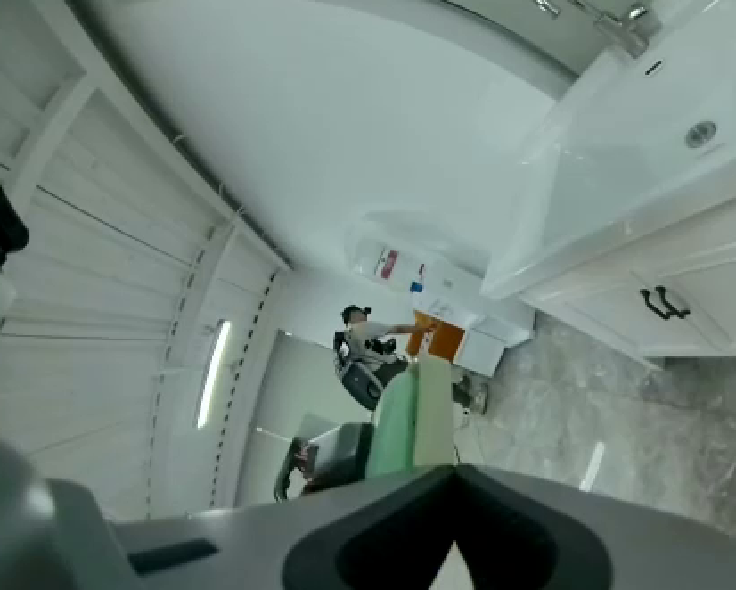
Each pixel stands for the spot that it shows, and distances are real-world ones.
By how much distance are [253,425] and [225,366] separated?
3.939 ft

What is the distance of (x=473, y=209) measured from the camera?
1.19 meters

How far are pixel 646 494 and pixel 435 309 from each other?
5.074ft

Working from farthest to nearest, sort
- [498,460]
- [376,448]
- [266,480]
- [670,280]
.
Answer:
[266,480]
[498,460]
[670,280]
[376,448]

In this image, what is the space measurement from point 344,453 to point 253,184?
229.1 cm

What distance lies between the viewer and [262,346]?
4342 mm

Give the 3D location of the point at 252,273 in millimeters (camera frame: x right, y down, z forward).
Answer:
(-1552, -300, 3708)

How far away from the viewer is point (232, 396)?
4.23 meters

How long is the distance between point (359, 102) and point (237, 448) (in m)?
4.99

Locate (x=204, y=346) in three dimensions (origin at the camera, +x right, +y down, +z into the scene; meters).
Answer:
(-1.968, 0.550, 3.133)

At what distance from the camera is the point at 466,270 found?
1878 mm

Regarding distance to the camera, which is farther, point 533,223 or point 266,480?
point 266,480

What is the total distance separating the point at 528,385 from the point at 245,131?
7.257 feet

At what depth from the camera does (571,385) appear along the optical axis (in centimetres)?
104.6

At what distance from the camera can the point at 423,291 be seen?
1.69m

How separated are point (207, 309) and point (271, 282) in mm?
1386

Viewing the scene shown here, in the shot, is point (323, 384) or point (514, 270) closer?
point (514, 270)

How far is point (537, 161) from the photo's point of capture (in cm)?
65.2

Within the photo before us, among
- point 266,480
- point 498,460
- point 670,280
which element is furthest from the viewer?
point 266,480

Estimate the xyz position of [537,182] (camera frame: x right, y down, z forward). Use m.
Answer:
(0.423, -0.314, 0.599)

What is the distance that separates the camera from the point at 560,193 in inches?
19.45

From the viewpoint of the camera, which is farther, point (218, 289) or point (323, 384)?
point (323, 384)

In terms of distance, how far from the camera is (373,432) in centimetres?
14.5
